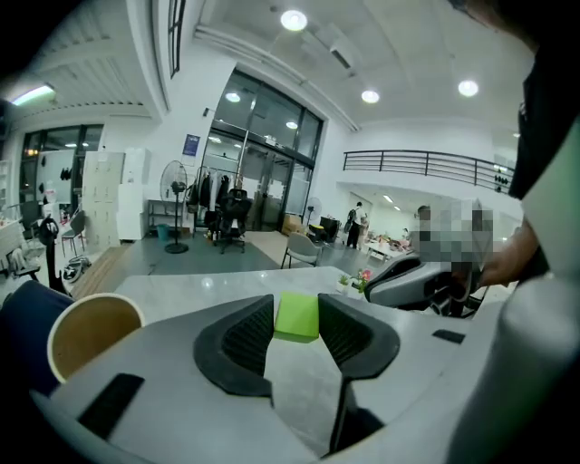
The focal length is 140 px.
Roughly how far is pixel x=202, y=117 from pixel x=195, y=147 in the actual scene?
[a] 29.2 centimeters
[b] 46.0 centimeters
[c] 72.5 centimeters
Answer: [c]
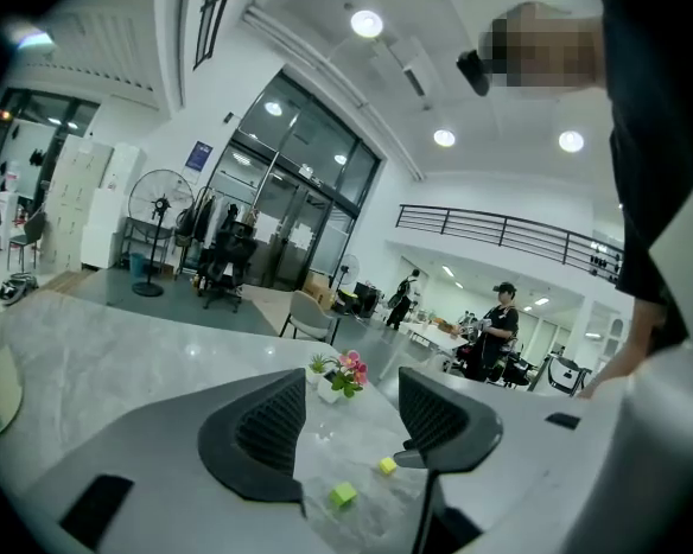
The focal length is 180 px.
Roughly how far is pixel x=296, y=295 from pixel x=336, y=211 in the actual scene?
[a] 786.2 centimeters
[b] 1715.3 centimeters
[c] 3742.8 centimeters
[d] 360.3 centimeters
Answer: [d]
